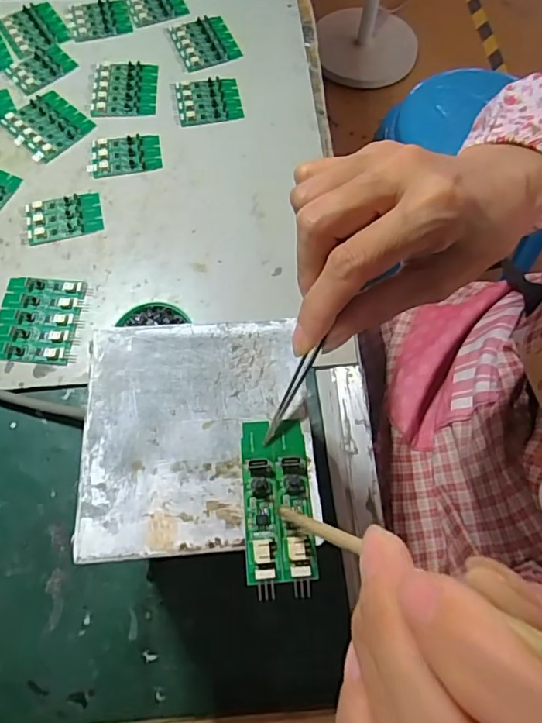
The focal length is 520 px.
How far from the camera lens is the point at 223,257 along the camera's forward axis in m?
0.431

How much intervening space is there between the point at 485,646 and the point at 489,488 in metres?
0.357

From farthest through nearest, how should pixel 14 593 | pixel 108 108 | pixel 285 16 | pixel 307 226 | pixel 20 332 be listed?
pixel 285 16 > pixel 108 108 > pixel 20 332 > pixel 14 593 > pixel 307 226

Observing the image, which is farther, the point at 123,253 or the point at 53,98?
the point at 53,98

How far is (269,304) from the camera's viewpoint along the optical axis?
0.422 metres

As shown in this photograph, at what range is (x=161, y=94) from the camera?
1.575ft

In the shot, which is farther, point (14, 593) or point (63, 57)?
point (63, 57)

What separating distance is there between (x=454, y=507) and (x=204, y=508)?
303 mm

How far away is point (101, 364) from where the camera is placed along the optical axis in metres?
0.247

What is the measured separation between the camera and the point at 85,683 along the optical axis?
1.126ft

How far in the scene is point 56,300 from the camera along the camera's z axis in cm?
41.1

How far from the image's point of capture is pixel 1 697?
13.42 inches

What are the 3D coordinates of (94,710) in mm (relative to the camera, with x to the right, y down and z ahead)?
(-103, 196, 339)

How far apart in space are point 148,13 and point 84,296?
0.345m

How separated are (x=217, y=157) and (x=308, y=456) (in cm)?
33.0

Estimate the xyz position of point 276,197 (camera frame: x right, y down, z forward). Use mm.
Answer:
(5, -150, 445)

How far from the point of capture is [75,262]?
427 mm

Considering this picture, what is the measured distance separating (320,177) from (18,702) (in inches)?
13.62

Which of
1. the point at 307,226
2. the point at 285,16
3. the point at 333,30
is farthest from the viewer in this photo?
the point at 333,30

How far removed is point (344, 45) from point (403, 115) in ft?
2.621

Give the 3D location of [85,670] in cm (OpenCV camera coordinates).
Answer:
(-11.2, 17.9, 34.5)

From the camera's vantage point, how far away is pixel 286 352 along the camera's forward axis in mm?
253

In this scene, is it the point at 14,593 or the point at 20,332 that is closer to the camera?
the point at 14,593
